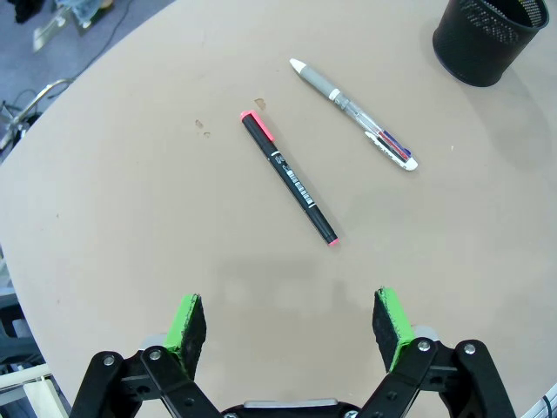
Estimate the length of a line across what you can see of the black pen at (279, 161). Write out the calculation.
Physical size ≈ 13.2 cm
Endpoints: (245, 111), (335, 243)
Size in the image = √((335 - 245)² + (243 - 111)²) = 160 px
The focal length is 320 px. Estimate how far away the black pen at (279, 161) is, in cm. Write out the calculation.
Depth = focal length × physical size / size in the image = 320 × 13.2 / 160 = 26.4 cm
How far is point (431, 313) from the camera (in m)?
0.222
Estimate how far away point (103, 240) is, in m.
0.273
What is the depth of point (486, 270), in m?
0.219
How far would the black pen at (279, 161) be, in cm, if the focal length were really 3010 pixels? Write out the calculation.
Depth = focal length × physical size / size in the image = 3010 × 13.2 / 160 = 248.3 cm
